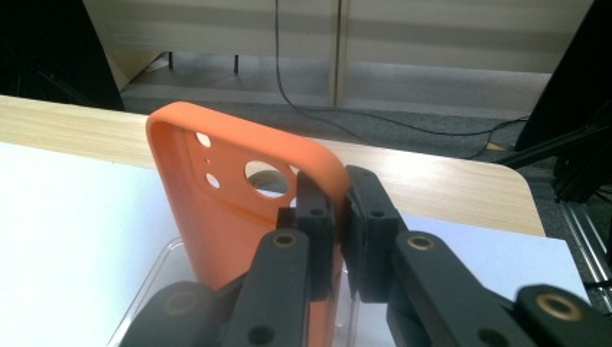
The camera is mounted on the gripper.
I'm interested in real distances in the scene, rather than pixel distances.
Q: Checking: how far is the point at 508,61 from the point at 168,42? No need to be exact.
A: 1.4 m
Q: Tell me which of the point at 290,23 and the point at 199,81 sits nearer to the lens.
A: the point at 290,23
Q: whether the point at 168,42 is farther from the viewer than the point at 378,22
Answer yes or no.
A: yes
Q: How far away from the viewer does the point at 508,61 sit? No need to be exact.
A: 1.2 m
Q: Could you check which is nearer to the camera, the point at 140,36 or the point at 591,242?
A: the point at 591,242
